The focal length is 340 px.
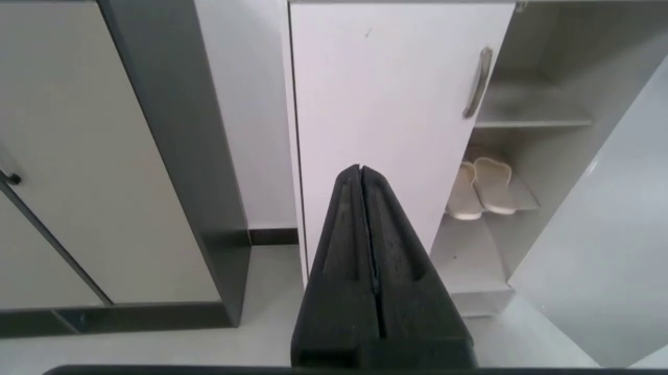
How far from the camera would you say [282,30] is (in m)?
0.34

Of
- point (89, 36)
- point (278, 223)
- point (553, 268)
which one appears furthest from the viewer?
point (278, 223)

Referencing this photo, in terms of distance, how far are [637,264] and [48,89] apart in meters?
0.83

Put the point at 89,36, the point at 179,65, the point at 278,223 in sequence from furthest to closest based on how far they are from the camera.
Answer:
the point at 278,223, the point at 179,65, the point at 89,36

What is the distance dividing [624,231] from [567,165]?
5.10 inches

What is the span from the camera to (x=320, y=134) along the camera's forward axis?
430 mm

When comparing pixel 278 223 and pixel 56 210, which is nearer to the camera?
pixel 56 210

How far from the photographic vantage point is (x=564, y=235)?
0.61 m

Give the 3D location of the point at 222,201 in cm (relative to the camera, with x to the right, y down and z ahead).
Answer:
(-22.2, 1.9, 71.5)

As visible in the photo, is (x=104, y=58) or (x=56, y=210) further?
(x=56, y=210)

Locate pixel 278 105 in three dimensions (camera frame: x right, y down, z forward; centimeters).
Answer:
(-10.4, -17.2, 68.9)

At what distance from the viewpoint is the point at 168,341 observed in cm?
80.5

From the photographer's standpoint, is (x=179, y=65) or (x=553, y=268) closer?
(x=179, y=65)

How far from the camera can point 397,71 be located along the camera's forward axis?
1.240 feet

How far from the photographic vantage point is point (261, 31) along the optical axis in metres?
0.60

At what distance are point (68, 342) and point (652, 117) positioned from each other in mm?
1169

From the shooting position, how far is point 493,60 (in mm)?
378

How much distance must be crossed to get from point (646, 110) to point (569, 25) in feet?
0.72

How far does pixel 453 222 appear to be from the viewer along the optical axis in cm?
87.7

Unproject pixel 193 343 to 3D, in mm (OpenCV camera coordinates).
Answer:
(-318, 352, 805)

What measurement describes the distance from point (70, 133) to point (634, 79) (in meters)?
0.72

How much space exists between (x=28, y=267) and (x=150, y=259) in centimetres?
22.4

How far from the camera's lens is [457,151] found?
47.0 cm
